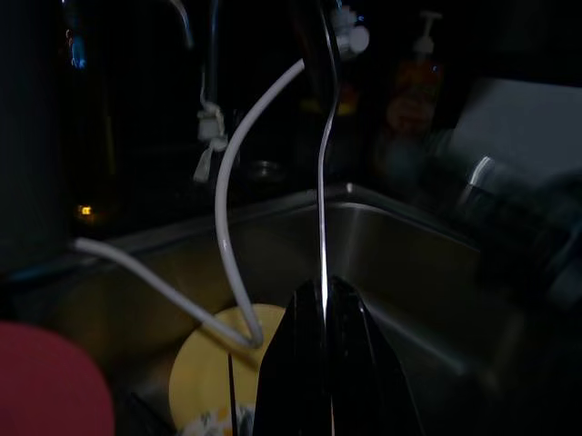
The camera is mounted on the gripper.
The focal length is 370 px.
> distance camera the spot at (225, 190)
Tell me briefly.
The camera is 348 mm from the spot at (225, 190).
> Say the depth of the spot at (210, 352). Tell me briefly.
Roughly 468 mm from the viewpoint.
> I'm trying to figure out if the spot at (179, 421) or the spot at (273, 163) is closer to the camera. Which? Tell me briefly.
The spot at (179, 421) is nearer the lens.
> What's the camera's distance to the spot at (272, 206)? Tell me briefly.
That's 530 mm.
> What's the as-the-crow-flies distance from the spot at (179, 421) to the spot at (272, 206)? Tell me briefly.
287 mm or so.
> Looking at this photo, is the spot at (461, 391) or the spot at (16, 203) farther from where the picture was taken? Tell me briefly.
The spot at (461, 391) lies farther out.
